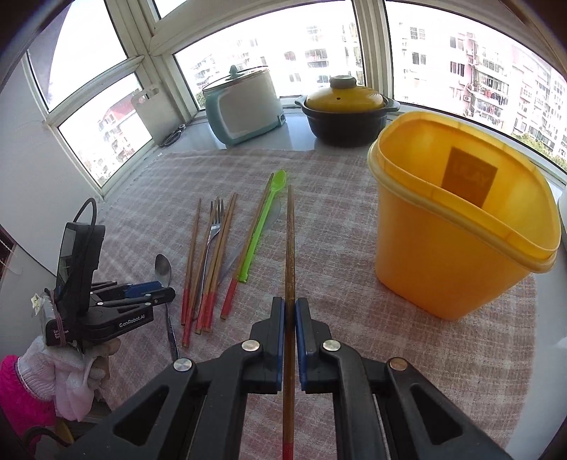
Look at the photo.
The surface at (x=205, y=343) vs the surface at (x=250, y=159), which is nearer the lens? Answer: The surface at (x=205, y=343).
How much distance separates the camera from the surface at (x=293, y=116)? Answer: Approx. 19.1 in.
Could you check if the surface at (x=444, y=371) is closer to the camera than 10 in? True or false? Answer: True.
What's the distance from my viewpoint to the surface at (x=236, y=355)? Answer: Approx. 2.9 in.
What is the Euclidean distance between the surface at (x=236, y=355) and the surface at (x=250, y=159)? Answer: Approx. 15.3 in.
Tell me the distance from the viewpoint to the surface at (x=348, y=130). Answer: Approx. 12.5 in.
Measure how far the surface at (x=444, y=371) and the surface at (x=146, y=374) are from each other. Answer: Approx. 13.1 in.
